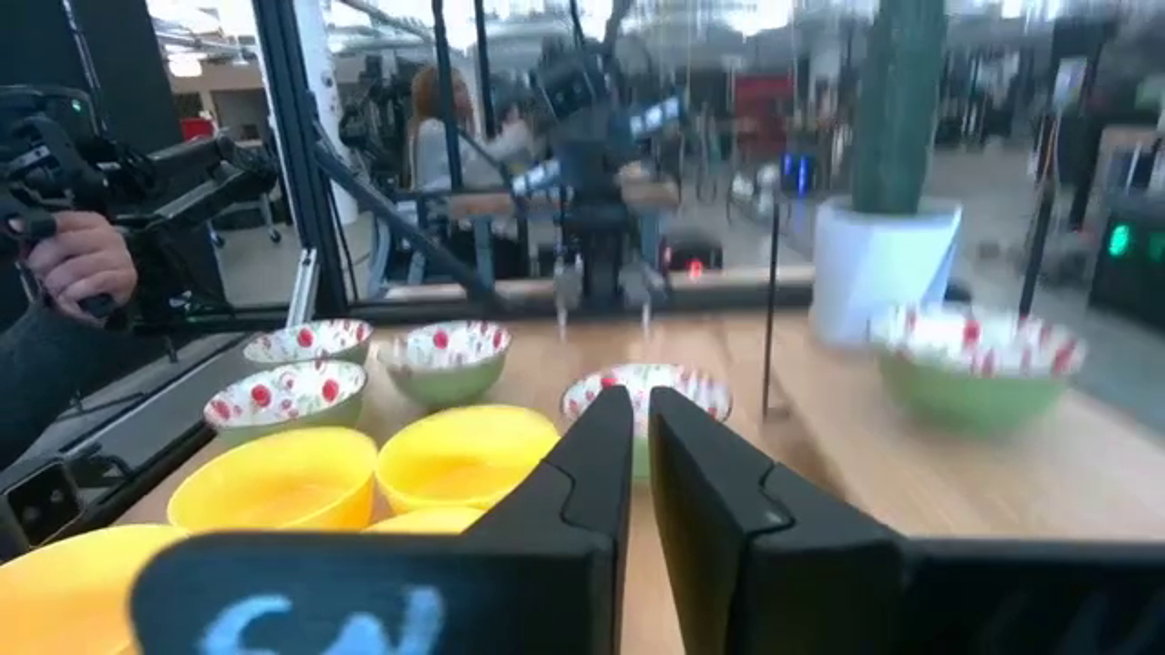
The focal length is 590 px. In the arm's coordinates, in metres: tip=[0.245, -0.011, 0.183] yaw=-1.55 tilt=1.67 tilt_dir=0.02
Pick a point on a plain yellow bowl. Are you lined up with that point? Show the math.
Plain yellow bowl: at (288, 483)
Going straight down, the gripper lands: below the picture
Offset right in the picture ≈ -0.238 m
Offset up in the picture ≈ 0.296 m
Picture right, in the arm's axes = (cos(yaw), sin(yaw)) = (cos(-1.55), sin(-1.55)) = (0.021, -1.000)
Picture up, in the arm's axes = (-sin(yaw), cos(yaw)) = (1.000, 0.021)
Move = offset right × picture right + offset up × picture up = -0.238 × (0.021, -1.000) + 0.296 × (1.000, 0.021) = (0.291, 0.244) m
Goal = tip + move = (0.245, -0.011) + (0.291, 0.244) = (0.536, 0.233) m
Distance to move = √(0.291² + 0.244²) = 0.380 m
Lined up (within 0.02 m)? 0.380 ≥ 0.02, so no
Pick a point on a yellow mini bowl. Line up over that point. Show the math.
Yellow mini bowl: at (463, 455)
Going straight down, the gripper lands: below the picture
Offset right in the picture ≈ -0.108 m
Offset up in the picture ≈ 0.319 m
Picture right, in the arm's axes = (cos(yaw), sin(yaw)) = (cos(-1.55), sin(-1.55)) = (0.021, -1.000)
Picture up, in the arm's axes = (-sin(yaw), cos(yaw)) = (1.000, 0.021)
Move = offset right × picture right + offset up × picture up = -0.108 × (0.021, -1.000) + 0.319 × (1.000, 0.021) = (0.317, 0.115) m
Goal = tip + move = (0.245, -0.011) + (0.317, 0.115) = (0.562, 0.104) m
Distance to move = √(0.317² + 0.115²) = 0.337 m
Already lined up (within 0.02 m)? 0.337 ≥ 0.02, so no
